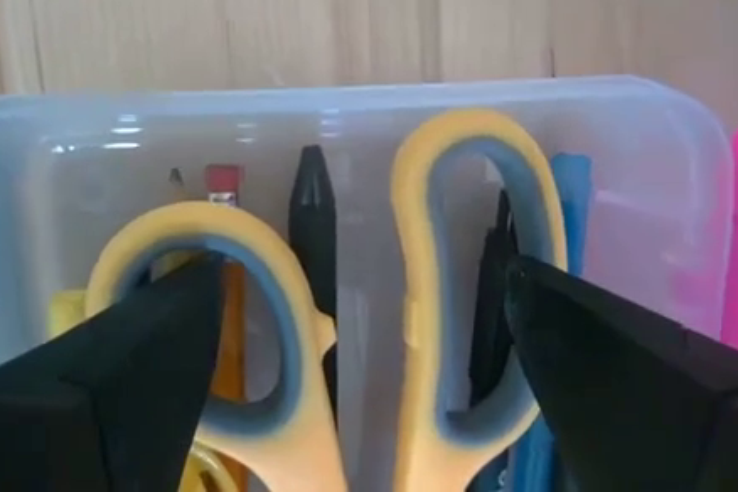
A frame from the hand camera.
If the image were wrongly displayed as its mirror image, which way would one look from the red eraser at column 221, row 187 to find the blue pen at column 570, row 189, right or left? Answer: Left.
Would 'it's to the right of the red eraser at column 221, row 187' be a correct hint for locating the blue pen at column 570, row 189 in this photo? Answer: Yes.
